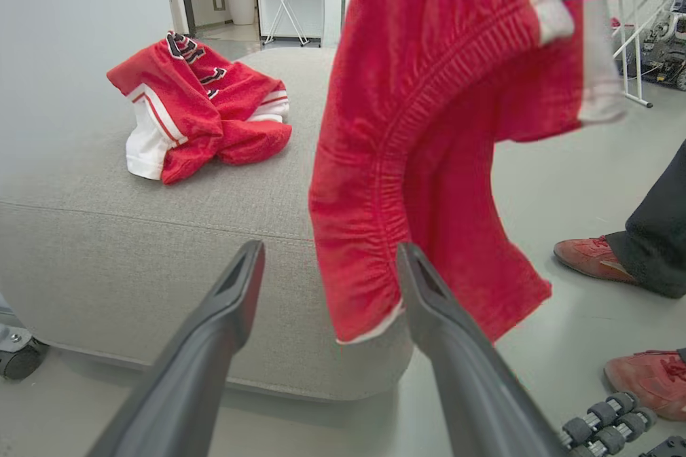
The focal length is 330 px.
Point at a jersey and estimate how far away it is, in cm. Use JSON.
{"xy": [194, 108], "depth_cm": 33.3}
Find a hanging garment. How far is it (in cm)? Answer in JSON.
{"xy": [428, 163], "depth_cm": 18.3}
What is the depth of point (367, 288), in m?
0.175
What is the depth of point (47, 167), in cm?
38.1
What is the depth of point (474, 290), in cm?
21.0
